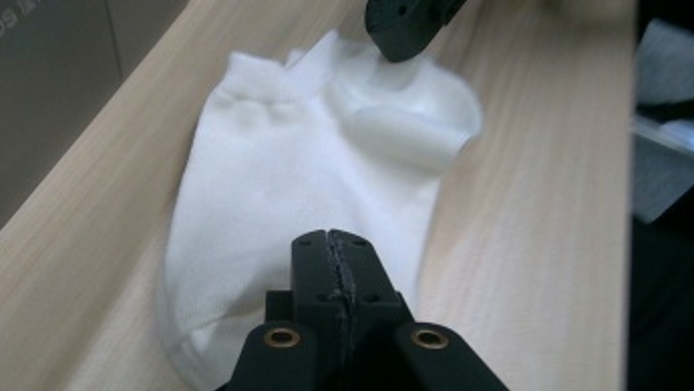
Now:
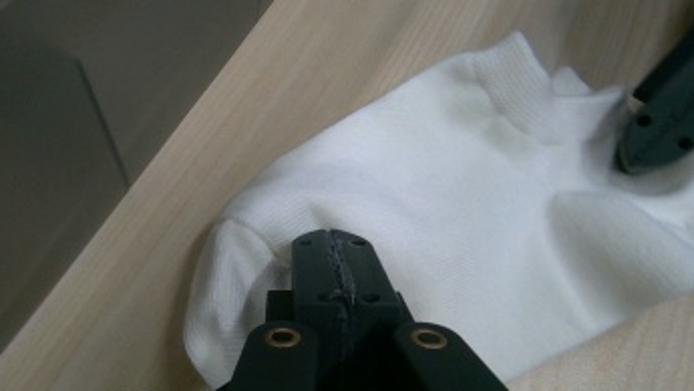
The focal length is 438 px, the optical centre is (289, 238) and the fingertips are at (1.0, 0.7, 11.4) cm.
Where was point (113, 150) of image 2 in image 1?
out of view
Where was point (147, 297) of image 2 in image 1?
[7, 331]
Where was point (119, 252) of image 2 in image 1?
out of view
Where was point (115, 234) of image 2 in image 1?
out of view
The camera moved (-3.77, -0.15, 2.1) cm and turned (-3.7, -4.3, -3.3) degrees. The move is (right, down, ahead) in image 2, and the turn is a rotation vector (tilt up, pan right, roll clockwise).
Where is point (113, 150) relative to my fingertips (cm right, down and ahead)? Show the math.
Same point in image 1: out of view, so can't triangulate
Depth by eye ≈ 10.4 cm
Right of the camera = (x - centre x) * depth / focal length = (113 - 289) * 10.4 / 438 = -4.2 cm
Down from the camera = (y - centre y) * depth / focal length = (150 - 238) * 10.4 / 438 = -2.1 cm
From the fingertips = (right, down, depth) - fingertips = (-4.2, -2.1, 10.4) - (1.0, 0.7, 11.4) = (-5.2, -2.8, -1.0) cm
Between the fingers? no
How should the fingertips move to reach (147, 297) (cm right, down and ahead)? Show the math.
Same point in image 1: (7, 331)
Lens distortion: small
With the camera's turn undone = (7, 331) rotated by (3.7, 4.3, 3.3) degrees = (50, 284)
Disparity in x = 50 - 147 = -97 px
Pixels from centre = 50 - 289 = -239 px
Depth = (focal length * move right - pixels from centre * move ahead) / disparity = (438 * (-3.77) - (-239) * 2.1) / (-97) = (-1651.26 - (-501.9)) / (-97) = -1149.36 / (-97) = 11.8 cm
Right of the camera = (x - centre x) * depth / focal length = (147 - 289) * 11.8 / 438 = -3.8 cm
Down from the camera = (y - centre y) * depth / focal length = (297 - 238) * 11.8 / 438 = 1.6 cm
From the fingertips = (right, down, depth) - fingertips = (-3.8, 1.6, 11.8) - (1.0, 0.7, 11.4) = (-4.8, 0.9, 0.4) cm
Between the fingers? maybe
